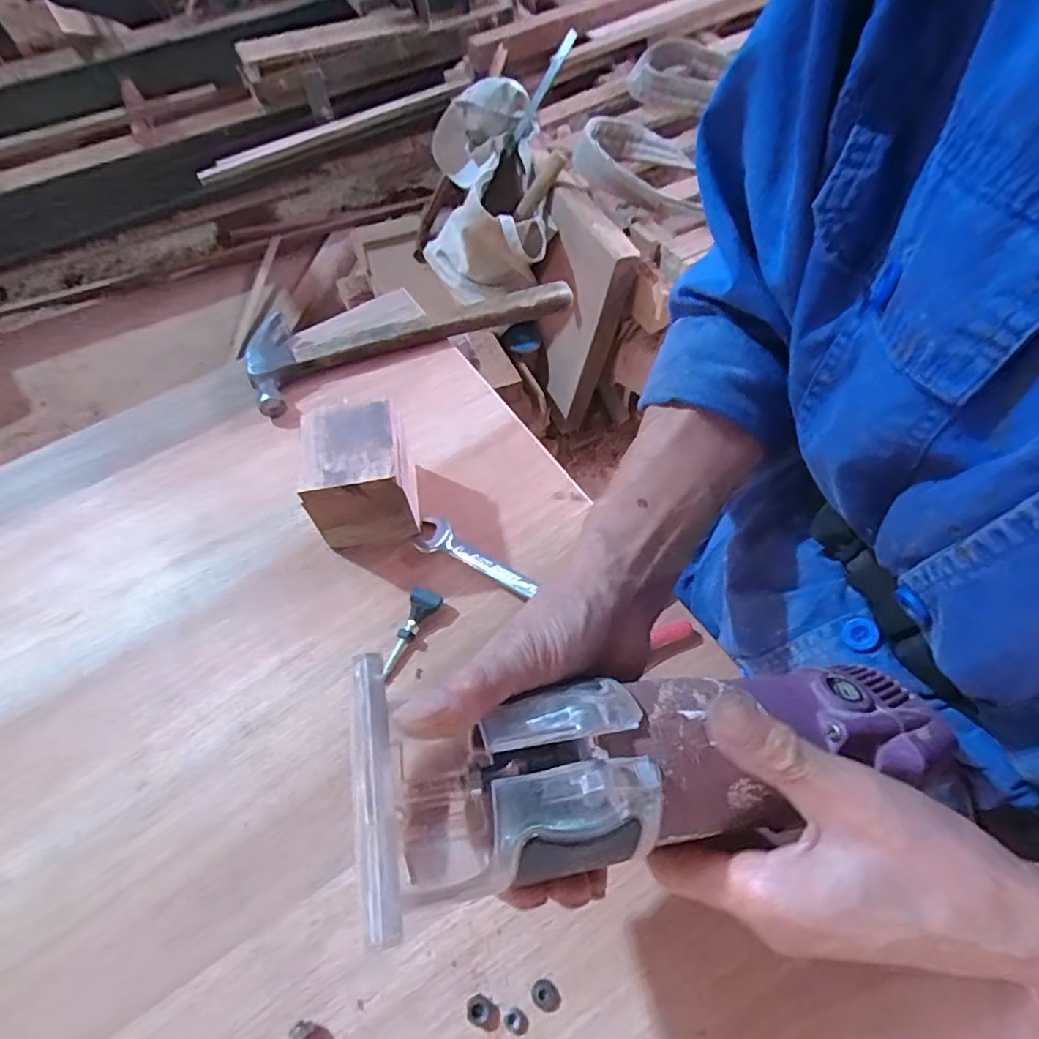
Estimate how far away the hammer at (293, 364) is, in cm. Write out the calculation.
Edges: (256, 400), (568, 285)
Physical span across the line of sight ~ 33.6 cm
Span in pixels = sqrt((568 - 256)**2 + (400 - 285)**2) = 333 px
Focal length ~ 570 px
Distance from the camera = focal length * physical span / span in pixels = 570 * 33.6 / 333 = 57.5 cm
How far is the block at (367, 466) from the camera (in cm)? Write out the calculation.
Edges: (359, 402), (359, 547)
Physical span across the line of sight ~ 11.3 cm
Span in pixels = 547 - 402 = 145 px
Distance from the camera = focal length * physical span / span in pixels = 570 * 11.3 / 145 = 44.4 cm
